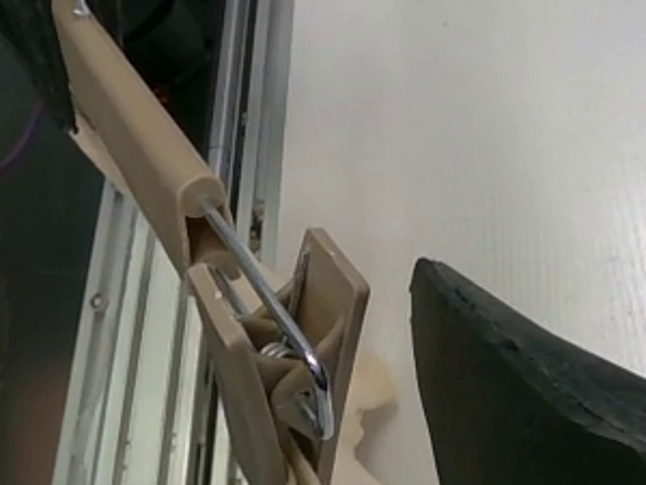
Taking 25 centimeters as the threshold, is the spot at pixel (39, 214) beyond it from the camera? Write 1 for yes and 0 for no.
1
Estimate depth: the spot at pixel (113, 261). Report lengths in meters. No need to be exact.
0.56
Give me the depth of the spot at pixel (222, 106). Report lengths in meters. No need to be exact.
0.58
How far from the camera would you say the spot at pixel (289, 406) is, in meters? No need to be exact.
0.15
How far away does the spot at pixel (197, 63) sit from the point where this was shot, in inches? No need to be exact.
23
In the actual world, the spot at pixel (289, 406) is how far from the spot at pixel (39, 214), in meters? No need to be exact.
0.49
